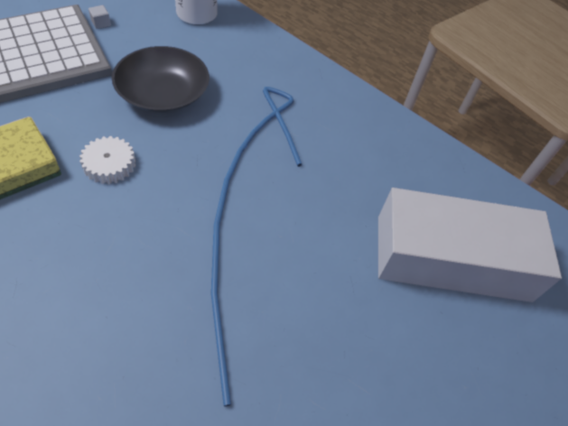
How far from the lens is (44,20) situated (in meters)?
0.60

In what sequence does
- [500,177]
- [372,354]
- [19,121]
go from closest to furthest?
[372,354], [19,121], [500,177]

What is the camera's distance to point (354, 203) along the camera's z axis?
0.51 metres

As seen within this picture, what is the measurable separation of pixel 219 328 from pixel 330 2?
193.2 cm

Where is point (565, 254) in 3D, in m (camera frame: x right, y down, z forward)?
(0.281, 0.041, 0.497)

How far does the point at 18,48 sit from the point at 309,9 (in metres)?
1.64

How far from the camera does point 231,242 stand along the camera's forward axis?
18.29 inches

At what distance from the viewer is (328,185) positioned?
0.52 metres

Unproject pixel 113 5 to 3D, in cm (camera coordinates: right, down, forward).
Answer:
(-22.3, -27.1, 65.1)

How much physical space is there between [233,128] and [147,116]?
0.09m

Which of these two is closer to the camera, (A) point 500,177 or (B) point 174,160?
(B) point 174,160

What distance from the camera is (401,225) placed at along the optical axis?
1.426 feet

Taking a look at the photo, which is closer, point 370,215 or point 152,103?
point 370,215

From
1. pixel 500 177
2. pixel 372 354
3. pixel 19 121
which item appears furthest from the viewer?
pixel 500 177

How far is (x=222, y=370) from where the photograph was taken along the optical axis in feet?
1.28

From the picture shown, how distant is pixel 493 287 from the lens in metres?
0.45

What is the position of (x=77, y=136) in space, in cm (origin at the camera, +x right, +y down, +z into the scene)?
(-21.6, -8.0, 51.8)

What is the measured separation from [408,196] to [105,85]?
14.19 inches

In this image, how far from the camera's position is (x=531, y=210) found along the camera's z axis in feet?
1.51

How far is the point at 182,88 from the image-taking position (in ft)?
1.87

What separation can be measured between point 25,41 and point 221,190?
30.2 cm

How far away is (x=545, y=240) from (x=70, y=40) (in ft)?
1.81

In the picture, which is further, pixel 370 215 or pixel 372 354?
pixel 370 215
